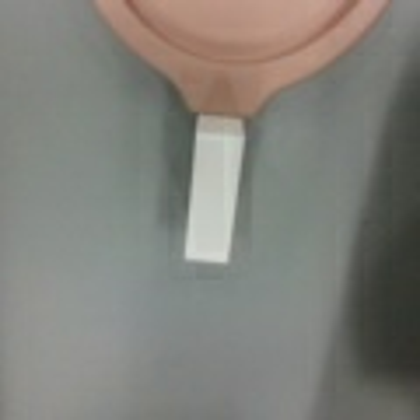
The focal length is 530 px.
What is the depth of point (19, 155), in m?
0.257
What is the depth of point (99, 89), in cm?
24.3
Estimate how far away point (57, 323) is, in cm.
29.5
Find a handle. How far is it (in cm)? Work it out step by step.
Position in the image: (215, 187)
Edge pixels: (207, 260), (221, 117)
Apparent size = sqrt((221 - 207)^2 + (260 - 117)^2) = 144 px
Actual size: about 6.1 cm
Depth = focal length * actual size / apparent size = 530 * 6.1 / 144 = 22.5 cm
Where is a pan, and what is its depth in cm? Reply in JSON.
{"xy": [246, 26], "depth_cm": 22.4}
